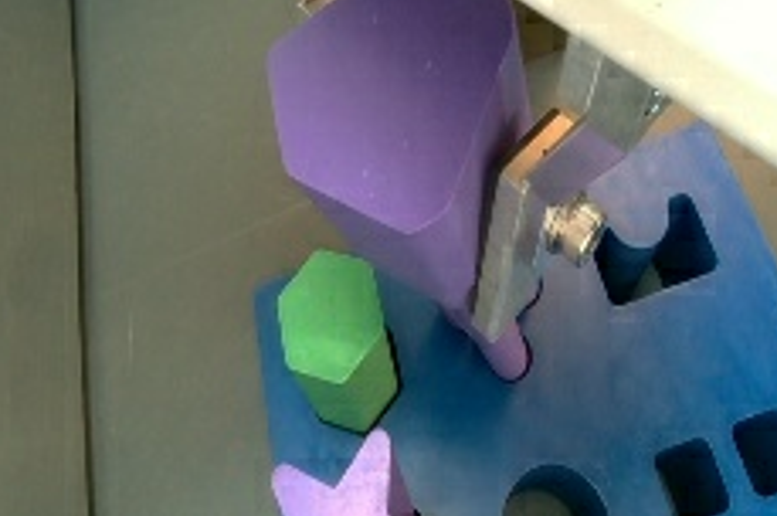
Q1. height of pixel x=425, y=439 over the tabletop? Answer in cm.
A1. 4.9cm

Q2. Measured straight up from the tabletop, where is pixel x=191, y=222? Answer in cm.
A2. 0.0cm

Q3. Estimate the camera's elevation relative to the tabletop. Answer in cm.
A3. 27.2cm

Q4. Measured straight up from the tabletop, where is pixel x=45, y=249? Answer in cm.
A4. 2.2cm

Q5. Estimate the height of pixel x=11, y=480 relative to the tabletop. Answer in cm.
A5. 3.3cm

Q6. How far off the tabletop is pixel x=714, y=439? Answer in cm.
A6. 4.9cm

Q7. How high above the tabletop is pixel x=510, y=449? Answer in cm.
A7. 4.9cm

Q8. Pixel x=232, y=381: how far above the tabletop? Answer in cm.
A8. 0.0cm

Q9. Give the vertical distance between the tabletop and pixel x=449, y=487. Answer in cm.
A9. 4.9cm

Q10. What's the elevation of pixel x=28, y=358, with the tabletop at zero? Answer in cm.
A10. 2.8cm

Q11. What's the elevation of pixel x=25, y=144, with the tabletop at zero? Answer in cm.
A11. 3.0cm

